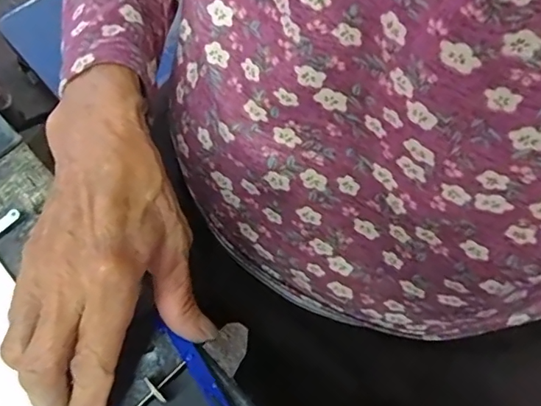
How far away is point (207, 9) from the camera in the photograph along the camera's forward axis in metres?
0.236

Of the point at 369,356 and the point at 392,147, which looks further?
the point at 369,356

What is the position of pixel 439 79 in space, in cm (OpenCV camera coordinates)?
(5.7, -4.3, 17.9)

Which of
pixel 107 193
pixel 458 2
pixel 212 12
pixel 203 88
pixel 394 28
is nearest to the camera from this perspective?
pixel 458 2

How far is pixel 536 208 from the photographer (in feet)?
0.660

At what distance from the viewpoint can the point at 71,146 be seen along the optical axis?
22.2 cm

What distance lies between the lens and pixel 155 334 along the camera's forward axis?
245mm

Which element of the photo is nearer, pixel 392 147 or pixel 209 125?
pixel 392 147

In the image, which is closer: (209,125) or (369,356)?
(209,125)

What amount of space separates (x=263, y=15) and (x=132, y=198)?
9.9 centimetres

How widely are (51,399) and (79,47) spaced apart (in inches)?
6.65

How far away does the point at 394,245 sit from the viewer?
0.822ft

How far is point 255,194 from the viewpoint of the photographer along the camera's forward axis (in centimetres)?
26.9

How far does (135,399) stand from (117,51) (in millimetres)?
171

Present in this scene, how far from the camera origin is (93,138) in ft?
0.717

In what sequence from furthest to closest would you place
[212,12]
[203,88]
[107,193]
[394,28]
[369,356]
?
[369,356], [203,88], [212,12], [107,193], [394,28]

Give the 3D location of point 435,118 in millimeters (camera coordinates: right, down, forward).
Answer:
(60, -31, 191)

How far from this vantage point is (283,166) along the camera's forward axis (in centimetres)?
25.1

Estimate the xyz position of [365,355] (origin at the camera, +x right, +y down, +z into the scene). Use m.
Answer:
(0.063, 0.104, 0.344)

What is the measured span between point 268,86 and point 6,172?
0.589 feet

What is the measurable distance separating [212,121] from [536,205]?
0.150 meters

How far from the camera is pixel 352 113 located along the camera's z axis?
0.738 feet

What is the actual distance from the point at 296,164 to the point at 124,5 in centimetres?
12.4
